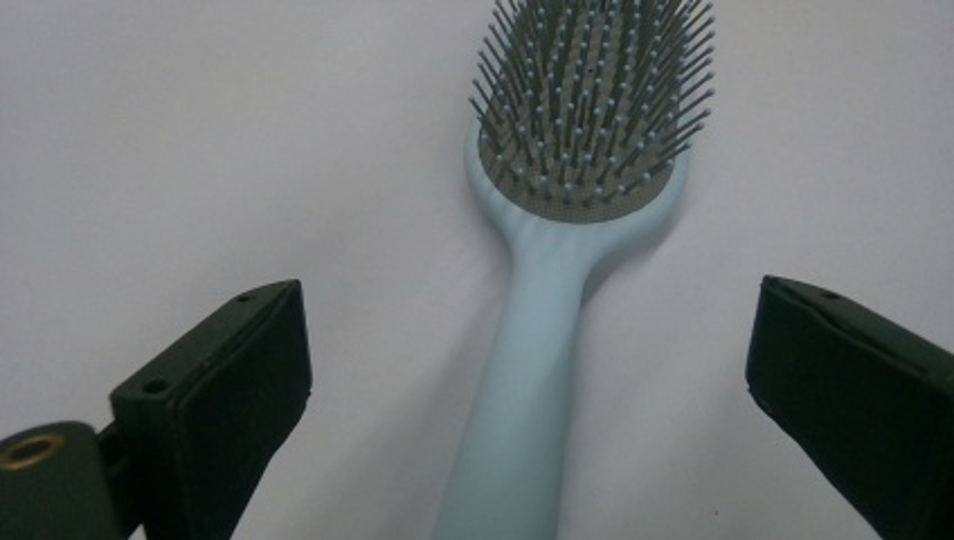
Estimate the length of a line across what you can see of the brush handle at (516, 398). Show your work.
Actual size ≈ 2.4 cm
Endpoints: (479, 388), (568, 413)
Size in pixels = sqrt((568 - 479)^2 + (413 - 388)^2) = 92 px
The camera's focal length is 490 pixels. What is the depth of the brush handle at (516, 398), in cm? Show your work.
Distance = focal length * actual size / size in pixels = 490 * 2.4 / 92 = 12.8 cm
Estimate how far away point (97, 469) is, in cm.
5.2
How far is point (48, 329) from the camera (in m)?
0.16
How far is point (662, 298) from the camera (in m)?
0.15
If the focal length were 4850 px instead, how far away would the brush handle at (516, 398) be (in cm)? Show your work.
Distance = focal length * actual size / size in pixels = 4850 * 2.4 / 92 = 126.5 cm
